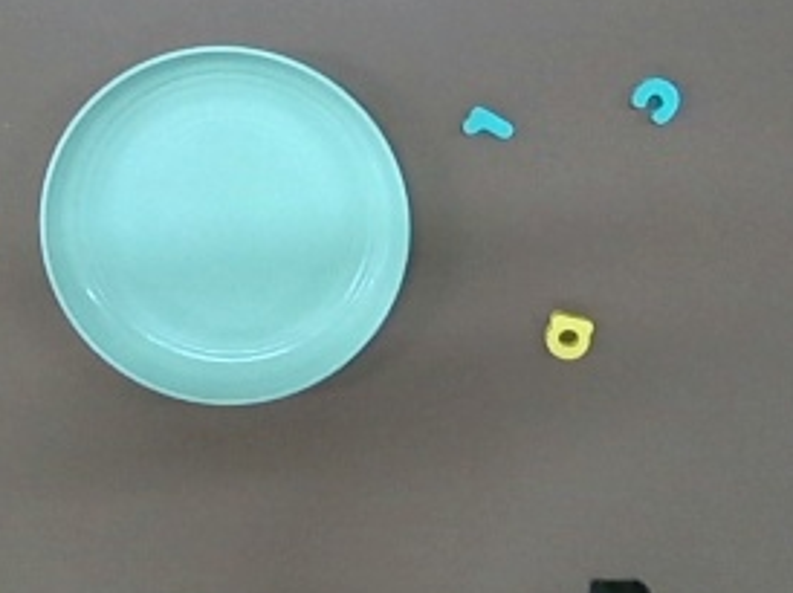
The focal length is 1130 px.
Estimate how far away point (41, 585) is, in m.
0.670
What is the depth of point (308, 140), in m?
0.614
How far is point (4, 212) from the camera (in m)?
0.626
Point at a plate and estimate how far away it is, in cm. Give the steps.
Location: (221, 209)
Edge pixels: (41, 225), (409, 225)
Apparent size = 409 - 41 = 368 px
True size ≈ 19.8 cm
Distance from the camera = focal length × true size / apparent size = 1130 × 19.8 / 368 = 60.8 cm
